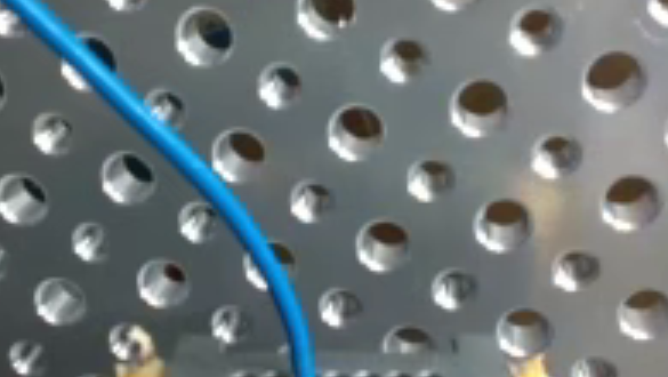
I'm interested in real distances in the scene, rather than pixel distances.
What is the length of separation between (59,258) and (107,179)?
0.060ft

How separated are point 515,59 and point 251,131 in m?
0.043

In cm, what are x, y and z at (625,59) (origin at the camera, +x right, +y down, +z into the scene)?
(4.5, -2.0, 16.1)

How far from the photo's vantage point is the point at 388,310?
177 mm

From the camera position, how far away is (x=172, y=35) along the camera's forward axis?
0.166m

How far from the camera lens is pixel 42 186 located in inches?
6.98

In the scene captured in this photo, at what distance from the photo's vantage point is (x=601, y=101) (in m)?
0.160

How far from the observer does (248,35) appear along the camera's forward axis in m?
0.164

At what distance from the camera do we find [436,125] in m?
0.165

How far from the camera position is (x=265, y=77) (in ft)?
0.545

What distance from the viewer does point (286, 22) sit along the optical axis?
163 mm

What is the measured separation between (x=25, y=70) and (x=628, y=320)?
0.109m

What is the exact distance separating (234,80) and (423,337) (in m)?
0.058

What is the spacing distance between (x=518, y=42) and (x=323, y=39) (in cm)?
3.0

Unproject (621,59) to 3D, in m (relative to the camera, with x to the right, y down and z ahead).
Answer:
(0.044, -0.020, 0.162)

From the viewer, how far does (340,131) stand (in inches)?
6.59

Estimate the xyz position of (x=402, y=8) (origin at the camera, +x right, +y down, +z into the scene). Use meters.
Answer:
(0.010, -0.027, 0.160)
